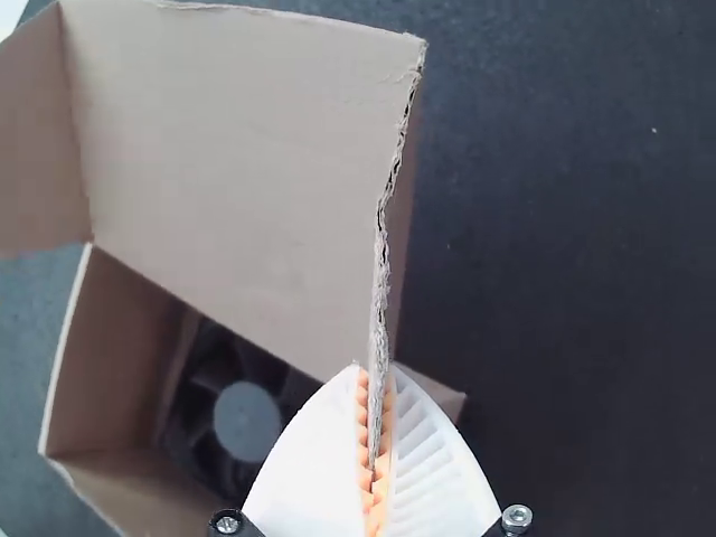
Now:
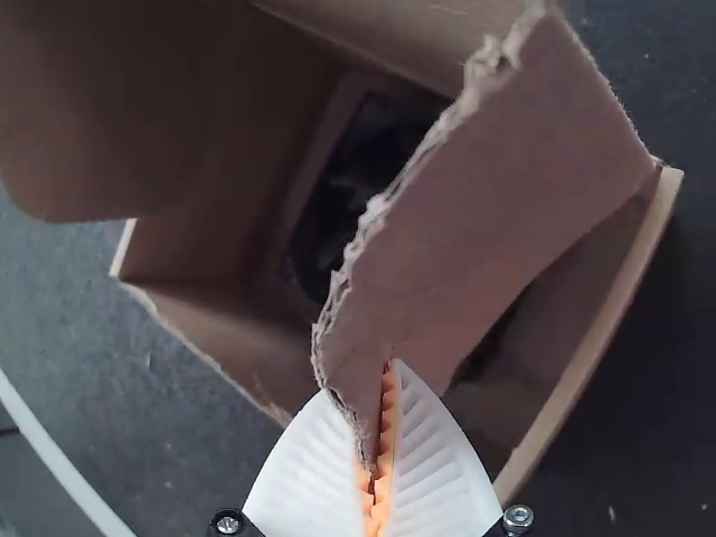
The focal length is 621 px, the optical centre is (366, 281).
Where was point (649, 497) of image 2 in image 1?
out of view
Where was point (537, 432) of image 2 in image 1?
out of view
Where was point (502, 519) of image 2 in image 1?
on the gripper
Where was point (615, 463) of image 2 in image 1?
out of view
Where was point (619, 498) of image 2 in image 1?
out of view
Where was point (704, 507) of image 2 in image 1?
out of view
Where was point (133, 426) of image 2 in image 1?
out of view
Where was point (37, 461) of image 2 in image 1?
out of view
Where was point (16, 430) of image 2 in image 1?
out of view
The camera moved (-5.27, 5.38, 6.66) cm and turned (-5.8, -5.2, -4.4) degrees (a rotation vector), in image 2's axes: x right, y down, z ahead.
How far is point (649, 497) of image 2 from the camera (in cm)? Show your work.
In image 1: out of view, so can't triangulate
Depth by eye ≈ 21.8 cm
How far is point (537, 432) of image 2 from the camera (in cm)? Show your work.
In image 1: out of view, so can't triangulate
Depth by eye ≈ 15.5 cm
